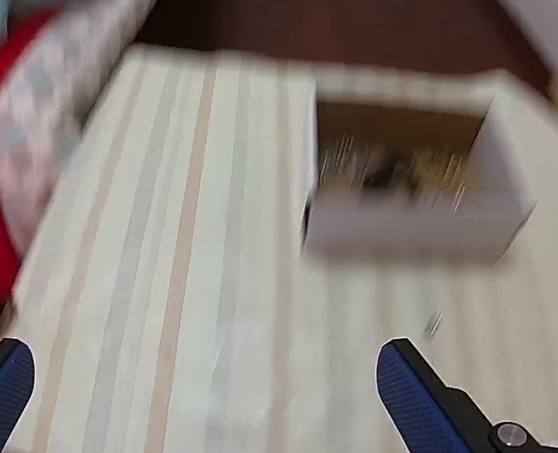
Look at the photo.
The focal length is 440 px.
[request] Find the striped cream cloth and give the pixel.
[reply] column 200, row 246
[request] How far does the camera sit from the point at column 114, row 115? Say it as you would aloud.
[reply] Forty-four centimetres.
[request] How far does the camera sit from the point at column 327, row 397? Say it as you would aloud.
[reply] Twenty-nine centimetres.
